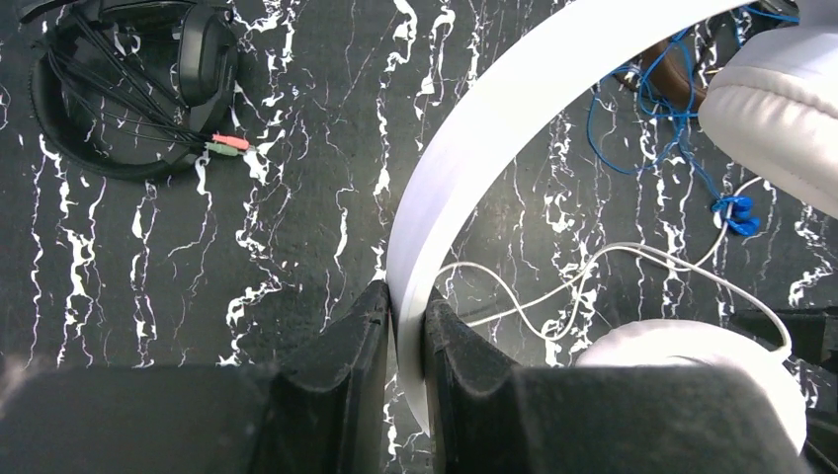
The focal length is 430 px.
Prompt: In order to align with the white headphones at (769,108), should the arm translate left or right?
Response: Right, that's it.

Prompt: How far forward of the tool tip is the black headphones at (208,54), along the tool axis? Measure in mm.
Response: The black headphones at (208,54): 269 mm.

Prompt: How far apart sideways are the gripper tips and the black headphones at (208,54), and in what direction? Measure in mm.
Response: Looks like 170 mm left.

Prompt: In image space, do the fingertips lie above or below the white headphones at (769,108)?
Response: The fingertips appear below the white headphones at (769,108) in the camera image.

